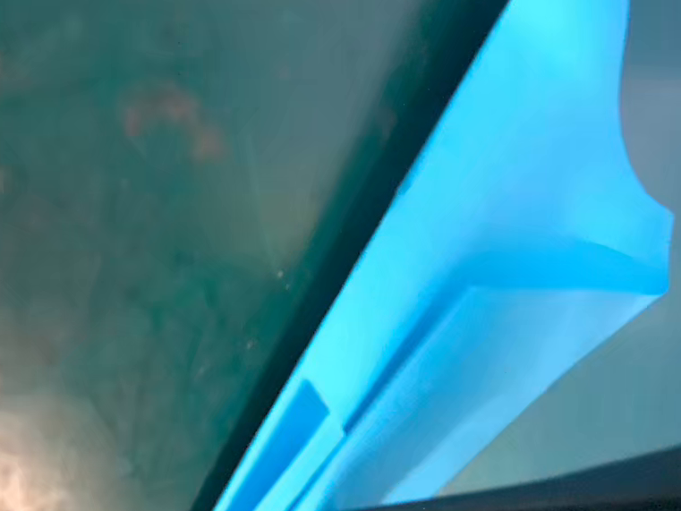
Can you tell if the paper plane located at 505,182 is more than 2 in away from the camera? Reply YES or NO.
YES

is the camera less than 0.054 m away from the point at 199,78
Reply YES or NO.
NO

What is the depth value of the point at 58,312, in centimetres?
6.1 cm

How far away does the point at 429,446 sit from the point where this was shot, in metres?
0.135 m

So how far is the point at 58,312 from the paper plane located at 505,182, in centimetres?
9.4 cm

